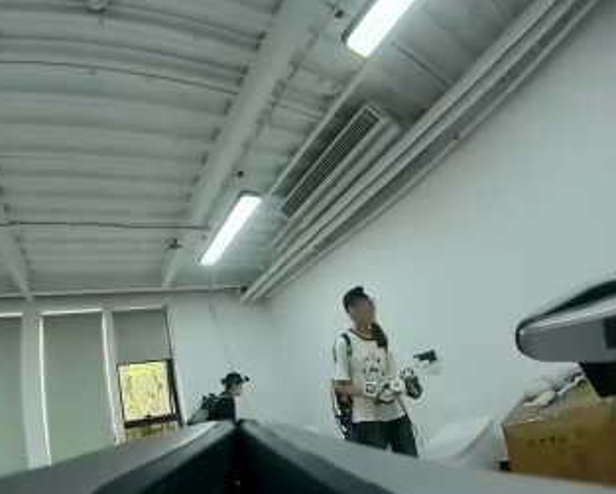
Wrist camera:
Could you tell me how far apart the ribbed ceiling @ (87, 73) and the surface at (431, 91) really are in feet? Roughly is fine. Leave out the unit.
=> 8
Give me the depth of the surface at (321, 390). (in feet) Roughly is fine. Leave out the unit.
=> 11
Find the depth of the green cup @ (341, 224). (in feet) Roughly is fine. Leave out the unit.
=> not in the image
Estimate how far from the lens the surface at (207, 191) is. (in feet) Roughly is fine. Leave out the unit.
=> 7
